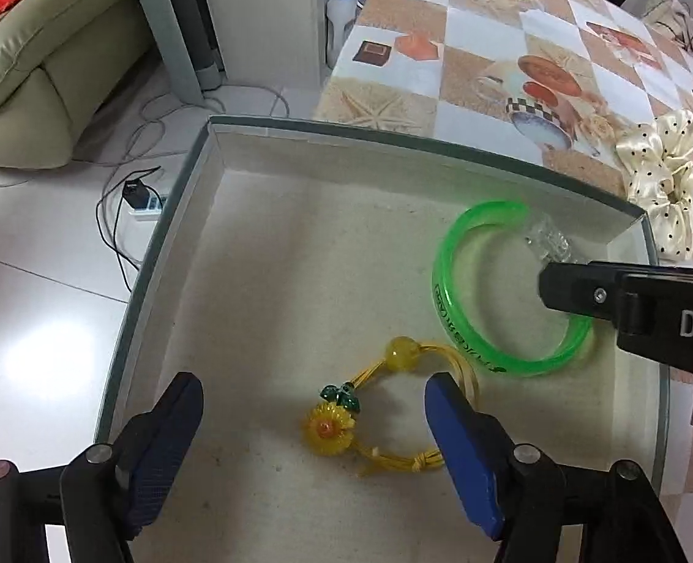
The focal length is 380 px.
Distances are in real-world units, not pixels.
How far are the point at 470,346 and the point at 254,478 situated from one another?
94mm

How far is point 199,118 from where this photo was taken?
889mm

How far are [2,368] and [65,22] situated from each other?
0.821 metres

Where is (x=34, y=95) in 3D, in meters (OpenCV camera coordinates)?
(-0.581, -0.356, 0.465)

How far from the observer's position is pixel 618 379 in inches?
5.55

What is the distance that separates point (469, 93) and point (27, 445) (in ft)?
3.384

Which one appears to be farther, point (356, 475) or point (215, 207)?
point (215, 207)

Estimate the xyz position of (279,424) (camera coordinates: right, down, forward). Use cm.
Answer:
(-2.4, 5.3, 13.0)

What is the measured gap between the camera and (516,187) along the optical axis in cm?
15.2

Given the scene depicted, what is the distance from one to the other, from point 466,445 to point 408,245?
0.095 metres

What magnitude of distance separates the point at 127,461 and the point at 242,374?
72 mm

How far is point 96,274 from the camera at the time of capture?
0.730 m

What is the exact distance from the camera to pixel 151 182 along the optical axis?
2.675 feet

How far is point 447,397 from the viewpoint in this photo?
0.324 feet

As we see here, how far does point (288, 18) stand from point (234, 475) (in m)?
0.919

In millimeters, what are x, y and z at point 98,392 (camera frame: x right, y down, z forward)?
(-516, 238, 646)

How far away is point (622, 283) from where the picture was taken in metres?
0.101

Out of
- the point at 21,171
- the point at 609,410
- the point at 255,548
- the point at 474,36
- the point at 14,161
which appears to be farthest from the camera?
the point at 21,171

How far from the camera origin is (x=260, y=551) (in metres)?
0.112

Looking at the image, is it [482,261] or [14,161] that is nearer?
[482,261]

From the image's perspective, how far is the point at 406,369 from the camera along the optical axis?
0.449 ft

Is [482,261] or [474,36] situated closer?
[482,261]

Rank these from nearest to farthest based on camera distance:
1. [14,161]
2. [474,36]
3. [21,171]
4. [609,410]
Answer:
[609,410]
[474,36]
[14,161]
[21,171]
